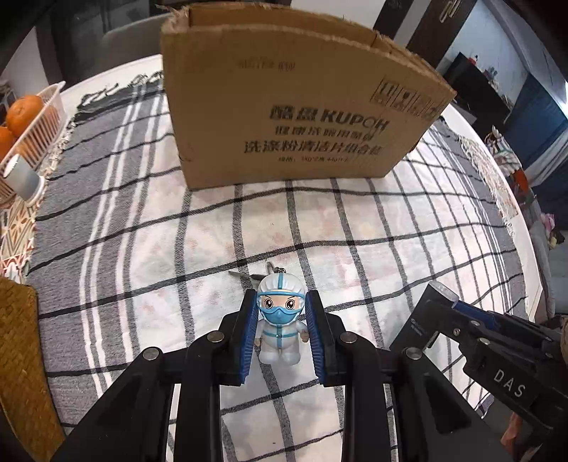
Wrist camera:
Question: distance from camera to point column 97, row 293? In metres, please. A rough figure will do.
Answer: Approximately 0.14 m

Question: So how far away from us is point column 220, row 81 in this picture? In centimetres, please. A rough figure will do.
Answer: Approximately 9 cm

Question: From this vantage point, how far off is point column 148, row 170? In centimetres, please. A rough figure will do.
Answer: Approximately 19 cm

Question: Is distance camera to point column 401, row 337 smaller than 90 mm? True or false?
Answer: False

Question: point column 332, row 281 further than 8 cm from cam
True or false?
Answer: True

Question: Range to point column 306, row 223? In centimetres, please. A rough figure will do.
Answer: Approximately 20 cm

